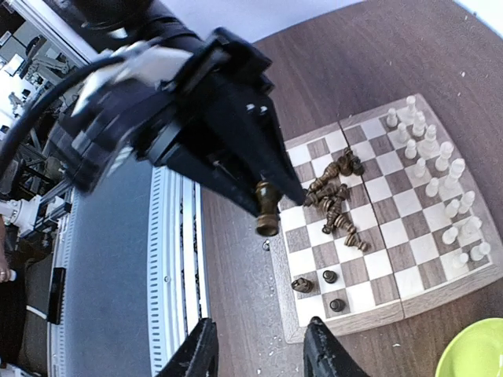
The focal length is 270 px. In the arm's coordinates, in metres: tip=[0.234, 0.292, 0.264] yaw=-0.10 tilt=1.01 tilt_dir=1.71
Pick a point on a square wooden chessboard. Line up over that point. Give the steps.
Square wooden chessboard: at (405, 276)
Going straight down, the gripper lands at: (332, 328)
Offset right in the picture ≈ 0.094 m
Offset up in the picture ≈ 0.045 m
Picture right, in the arm's axes = (cos(yaw), sin(yaw)) = (cos(-0.10), sin(-0.10)) = (0.995, -0.100)
Picture up, in the arm's axes = (-sin(yaw), cos(yaw)) = (0.100, 0.995)
Move = offset right · picture right + offset up · picture up = 0.094 · (0.995, -0.100) + 0.045 · (0.100, 0.995) = (0.098, 0.035) m
Target = tip + move = (0.234, 0.292) + (0.098, 0.035) = (0.332, 0.327) m
Length of the move = √(0.098² + 0.035²) = 0.104 m
Lined up already (within 0.02 m)? 0.104 ≥ 0.02, so no
